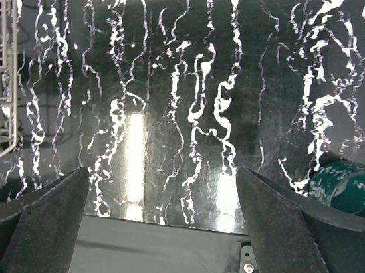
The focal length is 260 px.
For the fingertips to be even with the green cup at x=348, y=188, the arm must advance 9.9 centimetres.
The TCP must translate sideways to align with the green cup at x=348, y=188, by 25.9 centimetres to the right.
